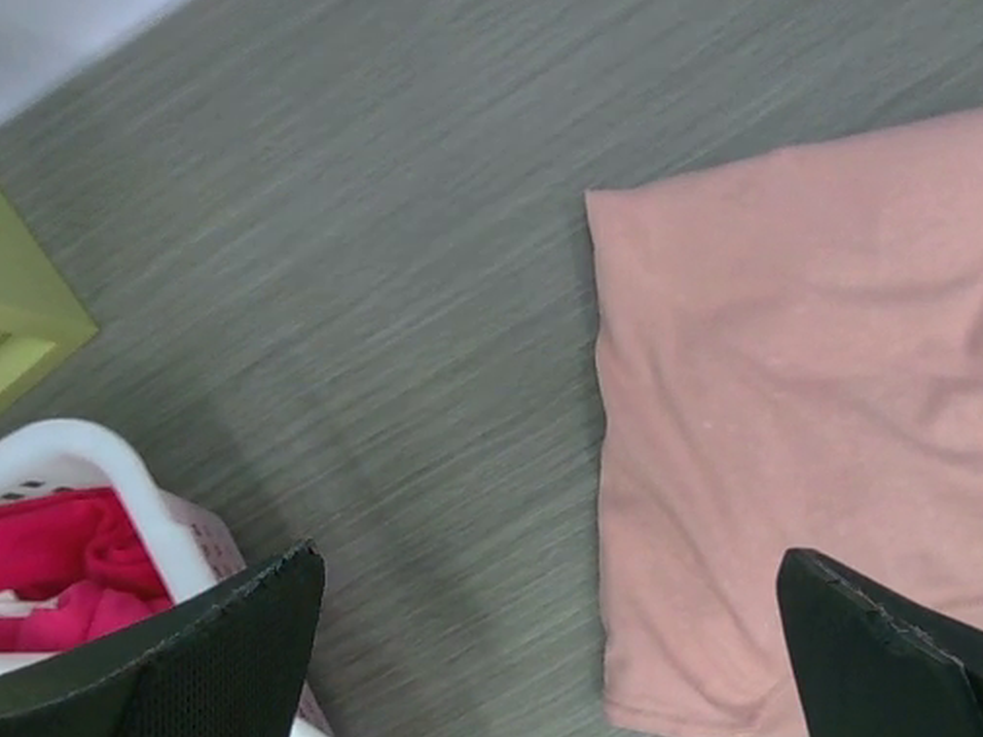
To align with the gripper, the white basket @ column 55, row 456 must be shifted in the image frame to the right.
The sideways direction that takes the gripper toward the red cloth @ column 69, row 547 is left.
